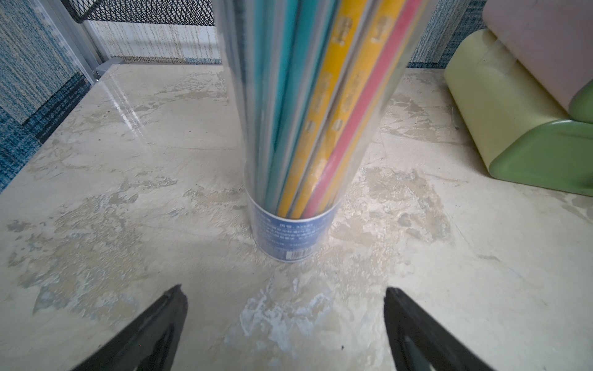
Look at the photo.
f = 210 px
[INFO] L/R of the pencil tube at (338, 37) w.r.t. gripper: right
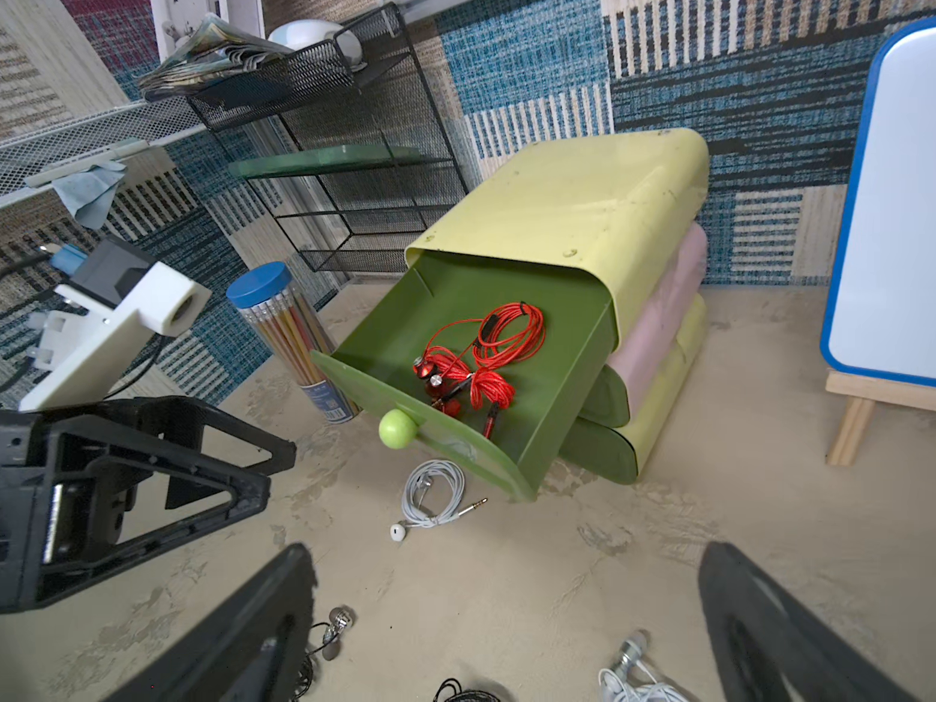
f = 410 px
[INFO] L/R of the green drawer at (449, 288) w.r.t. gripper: left
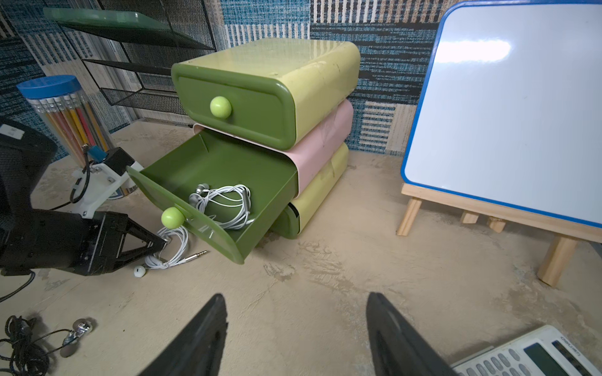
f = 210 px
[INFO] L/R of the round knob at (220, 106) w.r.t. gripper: left
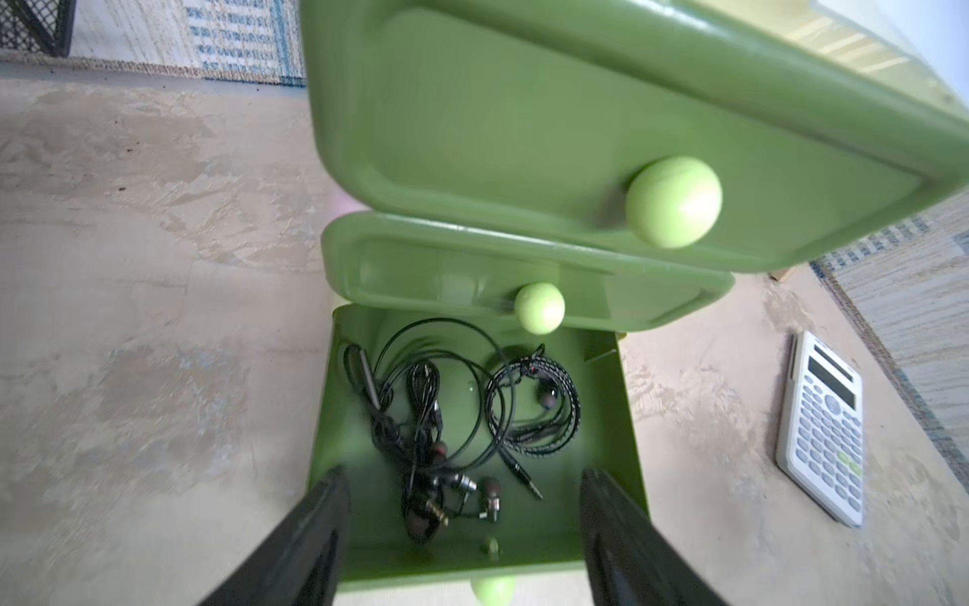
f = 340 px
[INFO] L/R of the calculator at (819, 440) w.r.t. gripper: right
